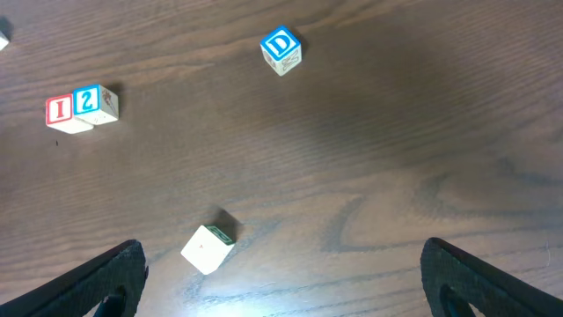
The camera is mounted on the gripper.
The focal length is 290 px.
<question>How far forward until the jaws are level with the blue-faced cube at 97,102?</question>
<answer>0.209 m</answer>
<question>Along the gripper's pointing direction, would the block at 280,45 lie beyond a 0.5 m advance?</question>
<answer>No</answer>
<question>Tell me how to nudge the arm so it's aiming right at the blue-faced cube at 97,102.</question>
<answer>Left by 0.184 m / up by 0.003 m</answer>
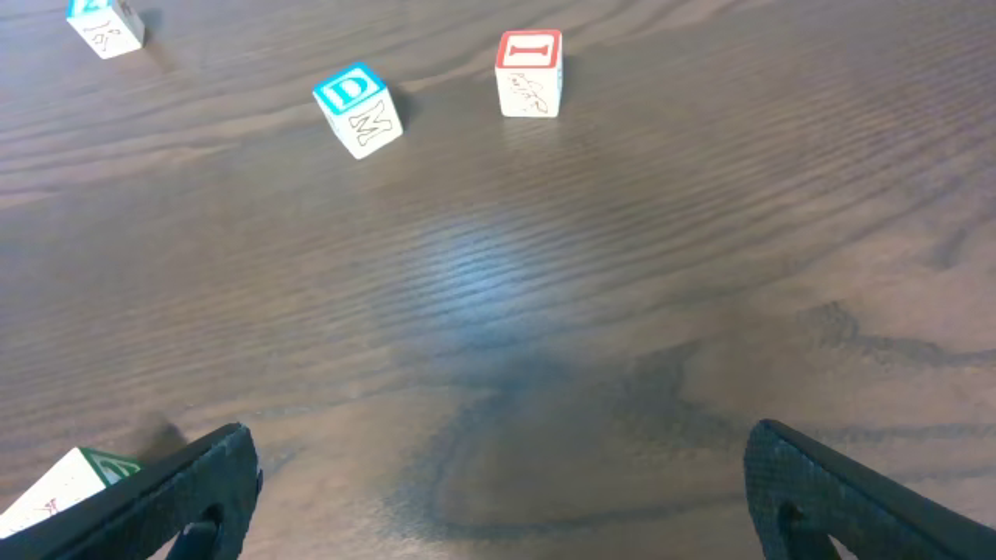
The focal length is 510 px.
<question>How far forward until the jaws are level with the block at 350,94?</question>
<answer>0.190 m</answer>
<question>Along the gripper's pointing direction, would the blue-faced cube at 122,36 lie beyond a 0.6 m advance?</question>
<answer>No</answer>
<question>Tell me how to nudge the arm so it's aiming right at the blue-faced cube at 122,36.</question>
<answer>Left by 0.254 m / up by 0.080 m</answer>
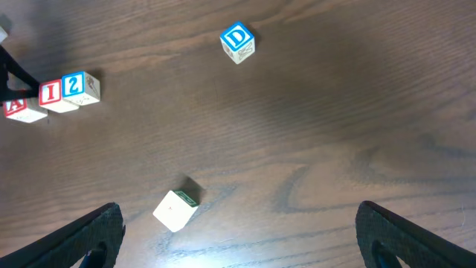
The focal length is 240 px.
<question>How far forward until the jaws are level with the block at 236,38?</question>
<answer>0.224 m</answer>
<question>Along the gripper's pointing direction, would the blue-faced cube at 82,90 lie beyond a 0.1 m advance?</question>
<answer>Yes</answer>
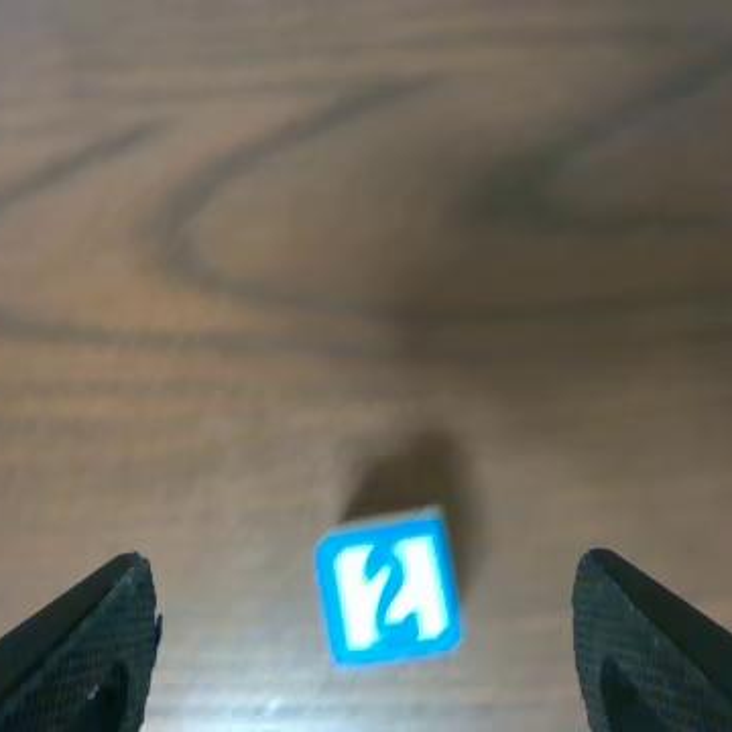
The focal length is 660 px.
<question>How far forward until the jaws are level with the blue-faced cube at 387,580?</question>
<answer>0.045 m</answer>
